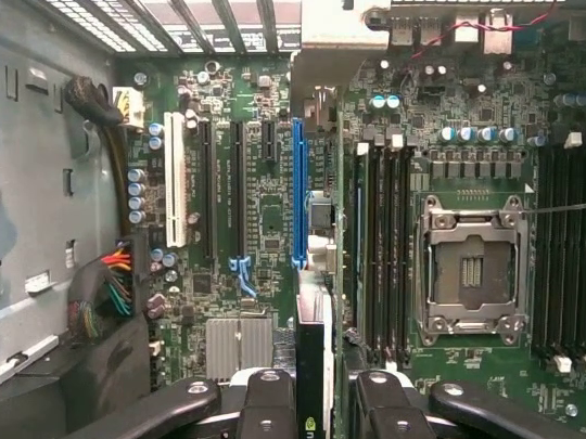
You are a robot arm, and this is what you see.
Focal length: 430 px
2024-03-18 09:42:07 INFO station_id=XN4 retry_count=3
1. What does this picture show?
A robot gripper holds a dark card above green circuit boards inside an open computer case.
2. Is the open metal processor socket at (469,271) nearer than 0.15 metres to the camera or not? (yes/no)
no
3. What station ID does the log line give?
XN4
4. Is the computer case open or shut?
Open.
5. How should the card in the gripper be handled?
Gently, by its edges.
